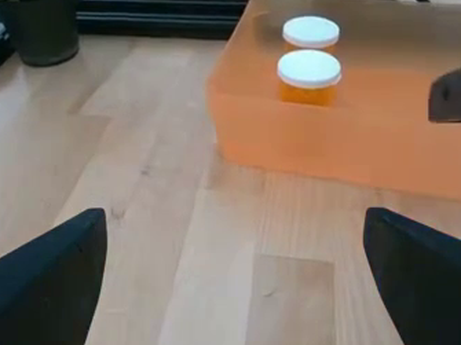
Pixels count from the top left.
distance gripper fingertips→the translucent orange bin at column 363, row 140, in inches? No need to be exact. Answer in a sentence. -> The gap between the jaw tips and the translucent orange bin at column 363, row 140 is about 8 inches.
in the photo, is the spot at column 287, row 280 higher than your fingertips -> No.
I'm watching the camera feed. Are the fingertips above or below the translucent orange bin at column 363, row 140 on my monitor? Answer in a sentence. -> In the picture, the fingertips are below the translucent orange bin at column 363, row 140.
